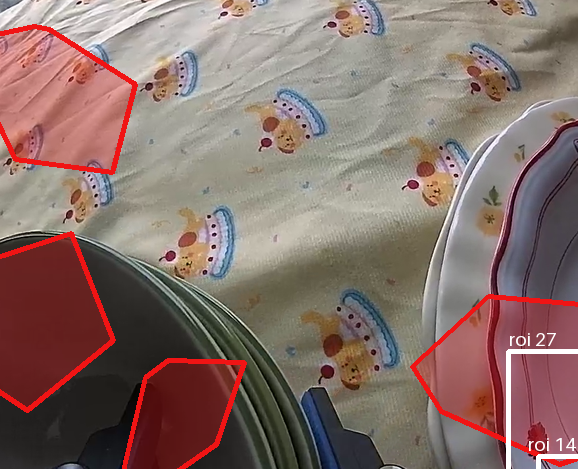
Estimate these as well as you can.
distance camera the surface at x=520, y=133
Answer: 14 cm
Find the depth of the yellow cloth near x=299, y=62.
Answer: 22 cm
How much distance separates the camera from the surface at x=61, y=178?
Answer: 22 cm
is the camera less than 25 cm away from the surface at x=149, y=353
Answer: yes
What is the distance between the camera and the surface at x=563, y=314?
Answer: 13 cm
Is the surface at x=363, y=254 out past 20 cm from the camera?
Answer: no
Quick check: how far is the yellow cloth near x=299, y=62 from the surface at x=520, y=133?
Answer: 13 cm
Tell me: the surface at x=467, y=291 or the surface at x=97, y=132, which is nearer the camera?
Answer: the surface at x=467, y=291
